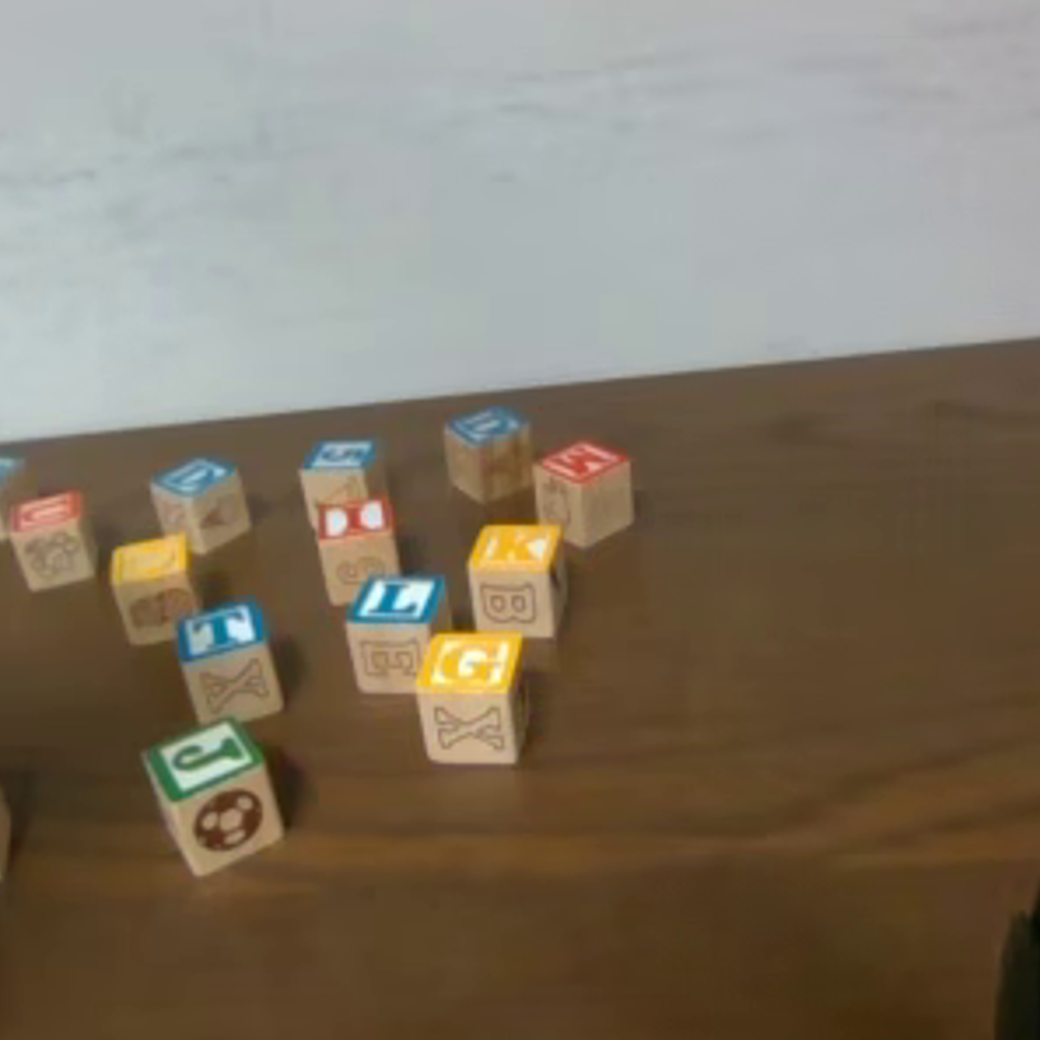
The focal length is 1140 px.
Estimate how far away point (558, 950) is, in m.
0.29
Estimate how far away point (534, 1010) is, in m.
0.28
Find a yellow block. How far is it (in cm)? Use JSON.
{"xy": [474, 660], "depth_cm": 35.5}
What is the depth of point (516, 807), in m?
0.34
